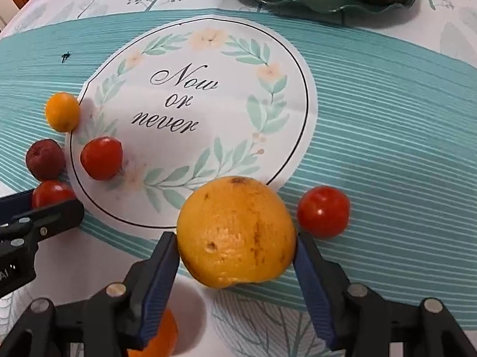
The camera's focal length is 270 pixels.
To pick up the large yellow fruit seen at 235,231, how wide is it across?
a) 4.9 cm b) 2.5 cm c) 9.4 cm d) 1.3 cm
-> a
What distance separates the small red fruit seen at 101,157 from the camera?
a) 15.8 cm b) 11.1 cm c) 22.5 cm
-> a
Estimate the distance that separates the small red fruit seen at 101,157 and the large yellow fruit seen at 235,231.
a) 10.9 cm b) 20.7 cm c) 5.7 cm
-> a
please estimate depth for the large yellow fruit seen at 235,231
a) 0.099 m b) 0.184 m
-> a
